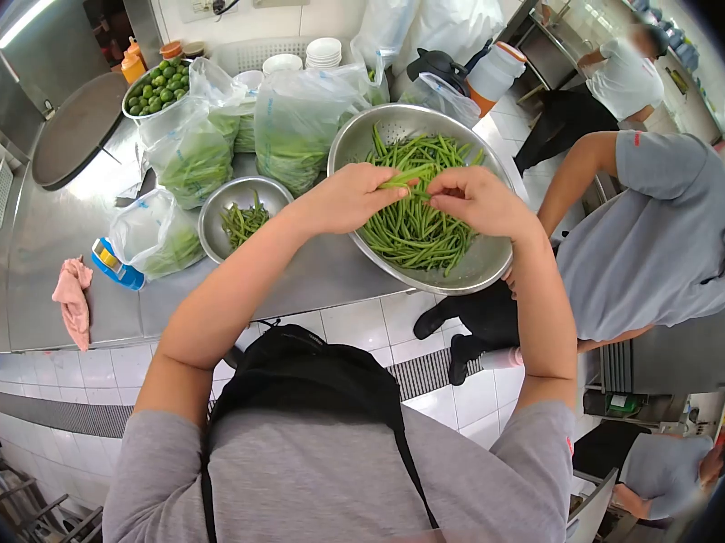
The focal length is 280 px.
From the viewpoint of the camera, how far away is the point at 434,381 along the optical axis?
149.1cm

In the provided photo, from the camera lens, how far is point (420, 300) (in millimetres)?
1434

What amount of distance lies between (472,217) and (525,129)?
108.78 inches

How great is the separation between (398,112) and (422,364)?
134.1 centimetres

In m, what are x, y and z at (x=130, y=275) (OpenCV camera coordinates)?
(-0.374, 0.009, 0.337)

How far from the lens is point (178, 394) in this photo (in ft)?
0.633

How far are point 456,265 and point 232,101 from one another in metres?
0.450

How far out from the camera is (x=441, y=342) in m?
1.441

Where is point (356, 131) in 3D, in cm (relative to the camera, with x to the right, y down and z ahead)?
(-0.7, -21.8, 39.7)

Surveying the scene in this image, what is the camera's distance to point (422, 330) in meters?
1.422

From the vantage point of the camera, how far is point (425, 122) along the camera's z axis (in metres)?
0.461

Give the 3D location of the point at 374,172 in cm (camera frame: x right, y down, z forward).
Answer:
(1.2, -9.3, 24.9)

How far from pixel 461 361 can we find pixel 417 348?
0.880 feet

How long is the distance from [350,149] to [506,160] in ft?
1.600

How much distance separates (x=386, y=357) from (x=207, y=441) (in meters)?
1.248

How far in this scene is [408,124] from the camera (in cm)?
45.9

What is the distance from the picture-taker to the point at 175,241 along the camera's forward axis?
339mm

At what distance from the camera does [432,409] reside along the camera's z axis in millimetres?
1381
